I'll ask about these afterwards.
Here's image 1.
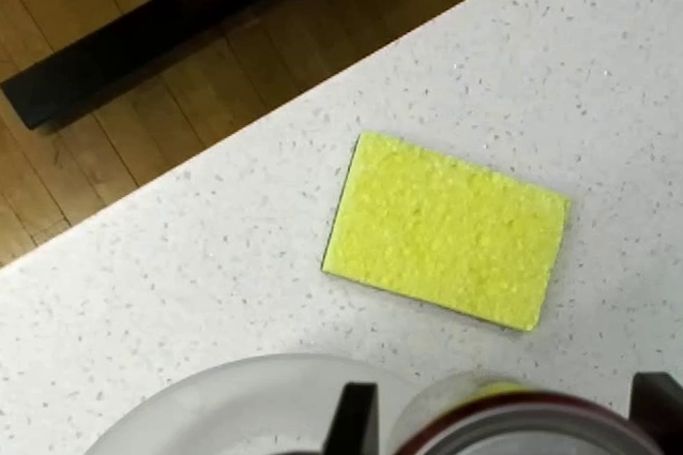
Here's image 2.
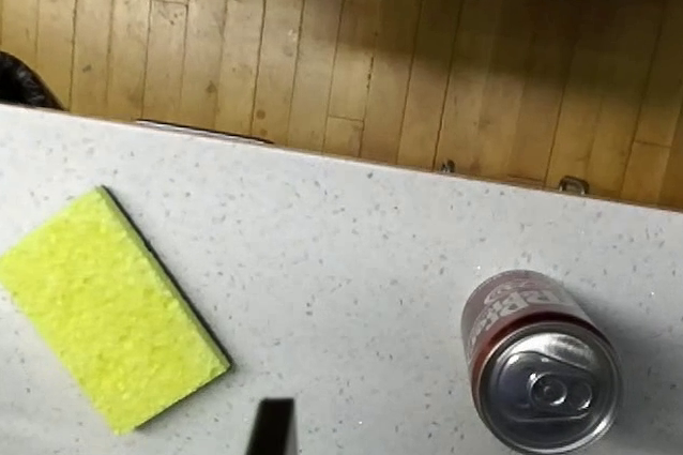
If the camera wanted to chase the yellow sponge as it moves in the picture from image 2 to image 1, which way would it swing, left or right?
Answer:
right
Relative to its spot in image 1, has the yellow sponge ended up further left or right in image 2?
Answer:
left
